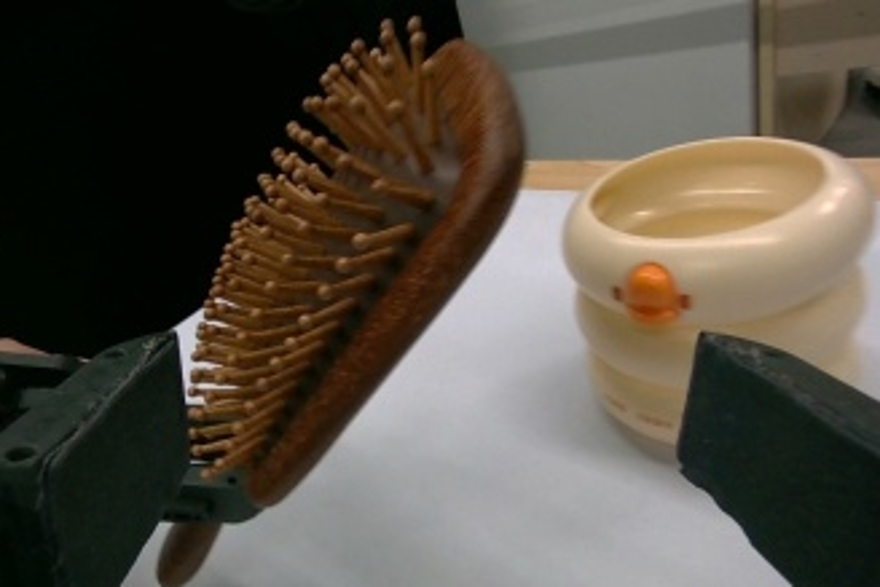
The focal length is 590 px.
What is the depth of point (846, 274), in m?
0.201
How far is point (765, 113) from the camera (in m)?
1.256
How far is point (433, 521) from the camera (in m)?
0.257
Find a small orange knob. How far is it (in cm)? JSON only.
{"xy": [650, 290], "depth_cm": 19.5}
